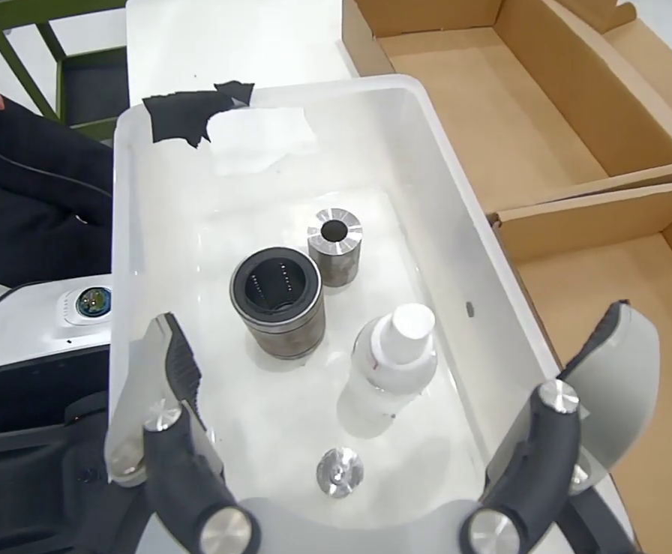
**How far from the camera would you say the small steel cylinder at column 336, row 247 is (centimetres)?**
24.2 centimetres.

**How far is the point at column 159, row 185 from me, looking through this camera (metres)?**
0.269 metres.

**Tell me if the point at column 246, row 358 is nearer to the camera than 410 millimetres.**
Yes.

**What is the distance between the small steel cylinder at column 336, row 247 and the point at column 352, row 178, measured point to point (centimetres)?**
10.1 centimetres.

